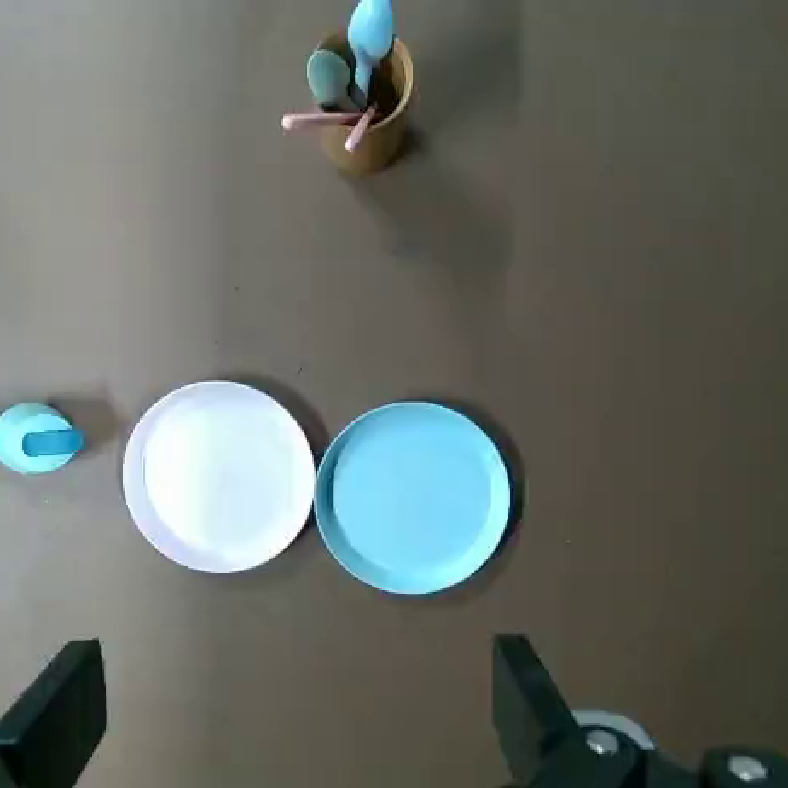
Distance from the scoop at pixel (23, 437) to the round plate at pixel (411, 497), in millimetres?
Approx. 357 millimetres
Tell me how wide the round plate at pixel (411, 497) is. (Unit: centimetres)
Approx. 18.9 centimetres
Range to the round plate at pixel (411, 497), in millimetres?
Approx. 635 millimetres
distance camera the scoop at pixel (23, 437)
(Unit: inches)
Approx. 22.8 inches
